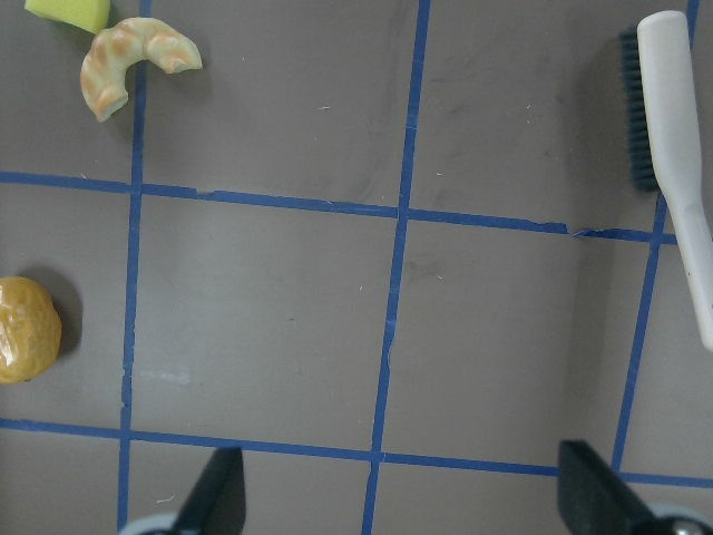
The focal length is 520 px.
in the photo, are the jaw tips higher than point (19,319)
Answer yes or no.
no

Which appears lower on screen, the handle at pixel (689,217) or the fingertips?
the fingertips

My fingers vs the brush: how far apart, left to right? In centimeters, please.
23.4 cm right

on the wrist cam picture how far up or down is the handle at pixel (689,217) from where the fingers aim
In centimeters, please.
7.2 cm up

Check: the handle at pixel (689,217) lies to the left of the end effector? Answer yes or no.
no

